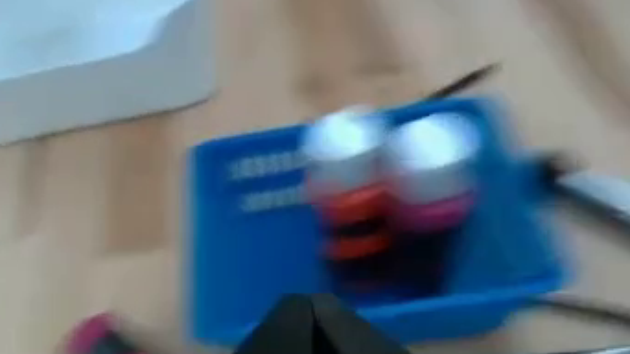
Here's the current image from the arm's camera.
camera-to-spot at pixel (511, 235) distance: 28.1 cm
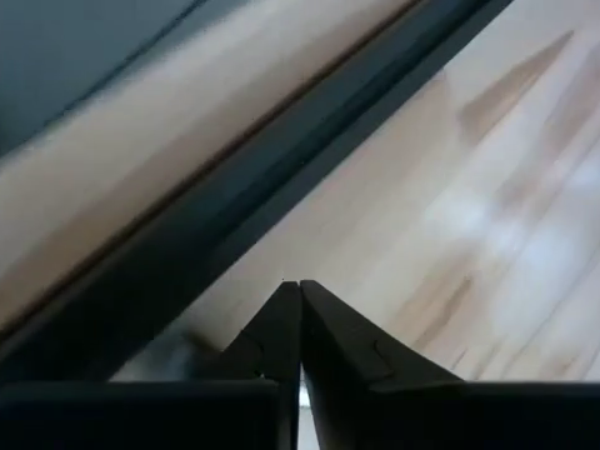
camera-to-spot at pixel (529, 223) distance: 21.2 cm
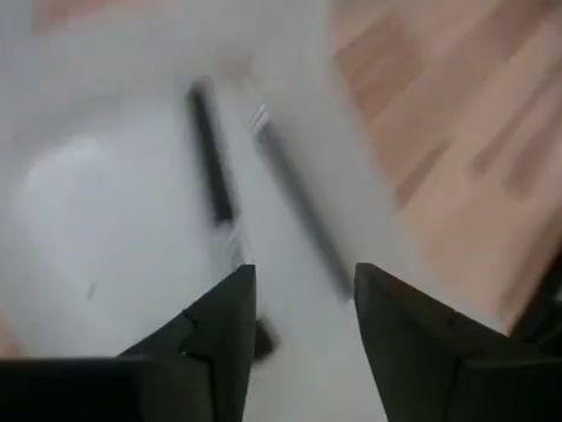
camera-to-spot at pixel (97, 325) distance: 16.2 cm
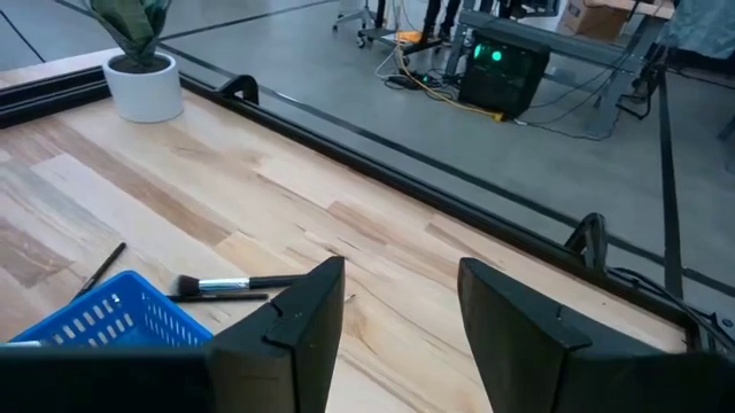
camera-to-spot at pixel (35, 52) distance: 250.0 cm
